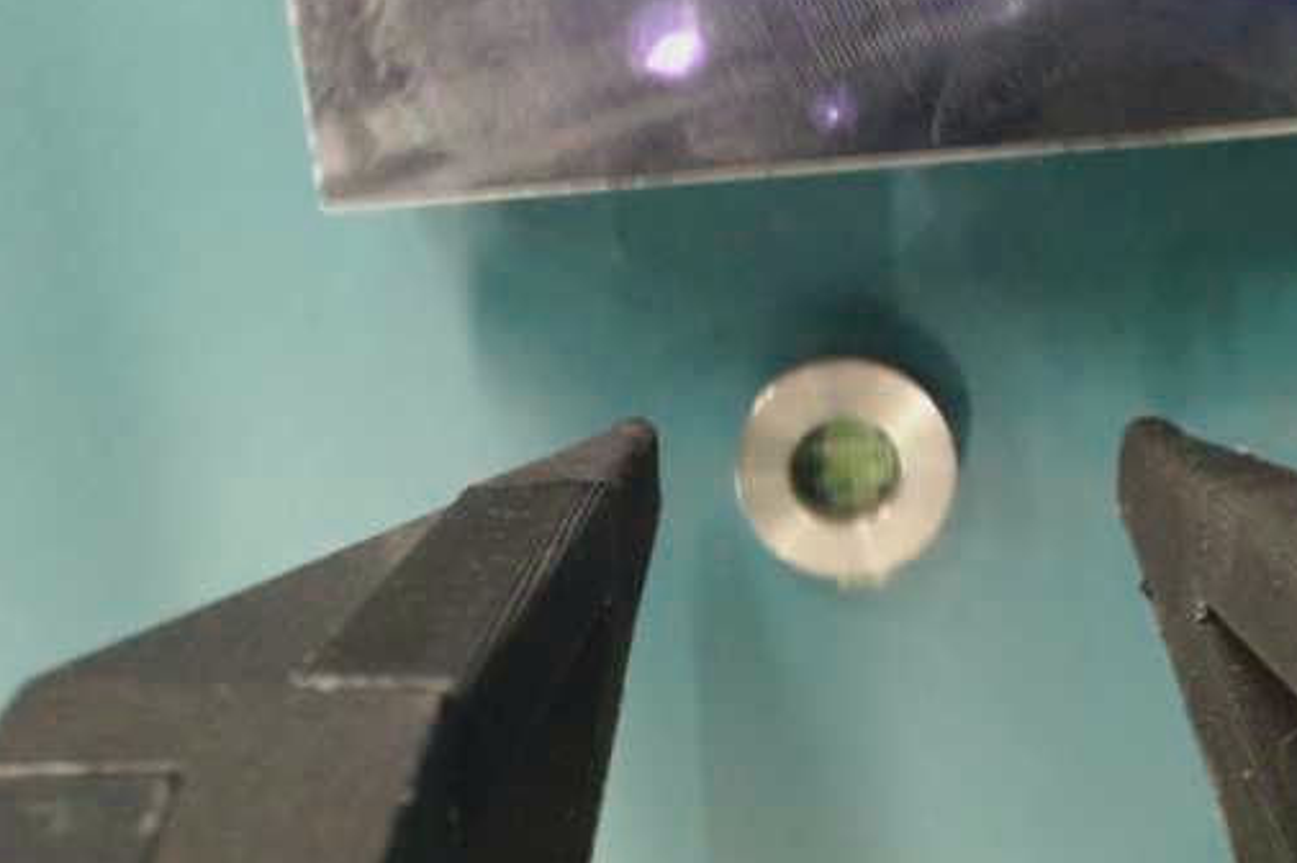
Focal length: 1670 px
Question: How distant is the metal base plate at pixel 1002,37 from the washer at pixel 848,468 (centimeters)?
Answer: ~5.4 centimeters

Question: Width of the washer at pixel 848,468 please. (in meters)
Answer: ~0.024 meters

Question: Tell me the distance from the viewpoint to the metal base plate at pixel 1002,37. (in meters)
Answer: ~0.148 meters

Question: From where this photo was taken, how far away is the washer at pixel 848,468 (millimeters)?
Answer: ~183 millimeters

